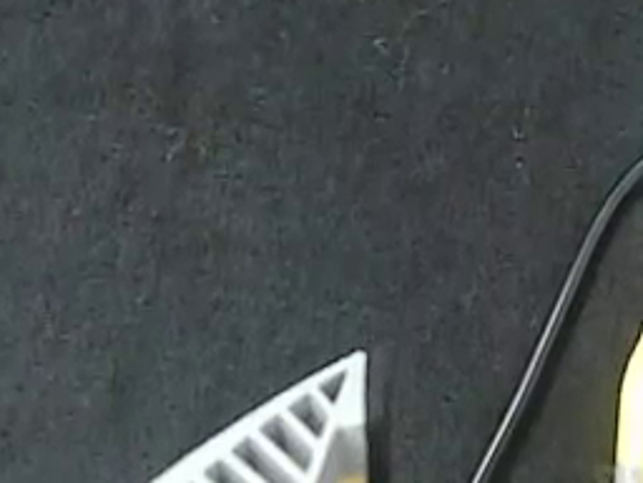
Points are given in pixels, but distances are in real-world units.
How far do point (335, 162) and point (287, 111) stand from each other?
1.4 centimetres

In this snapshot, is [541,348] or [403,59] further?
[403,59]

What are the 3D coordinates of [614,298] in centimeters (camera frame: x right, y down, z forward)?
(5.4, 1.1, 20.8)

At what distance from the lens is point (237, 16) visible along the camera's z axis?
0.760ft

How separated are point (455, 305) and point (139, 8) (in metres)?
0.088

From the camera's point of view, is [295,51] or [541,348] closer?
[541,348]

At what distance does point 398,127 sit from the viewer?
222 mm

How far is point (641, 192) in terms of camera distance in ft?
0.707

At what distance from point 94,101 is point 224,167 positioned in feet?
0.095

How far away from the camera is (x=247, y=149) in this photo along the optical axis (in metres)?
0.221

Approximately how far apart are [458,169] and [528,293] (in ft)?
0.091

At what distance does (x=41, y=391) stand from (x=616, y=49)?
0.128m

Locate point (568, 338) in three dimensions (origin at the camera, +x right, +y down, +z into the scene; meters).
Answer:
(0.045, 0.018, 0.205)

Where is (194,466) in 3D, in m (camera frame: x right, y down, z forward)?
(-0.012, 0.021, 0.109)

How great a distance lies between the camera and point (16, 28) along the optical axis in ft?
0.760

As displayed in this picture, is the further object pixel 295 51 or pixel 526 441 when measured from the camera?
pixel 295 51

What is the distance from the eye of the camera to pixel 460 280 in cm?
21.0

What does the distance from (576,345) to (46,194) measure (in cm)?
10.2

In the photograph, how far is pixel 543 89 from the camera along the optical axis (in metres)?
0.224

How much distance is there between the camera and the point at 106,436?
0.201 m

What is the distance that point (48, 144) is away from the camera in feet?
0.729
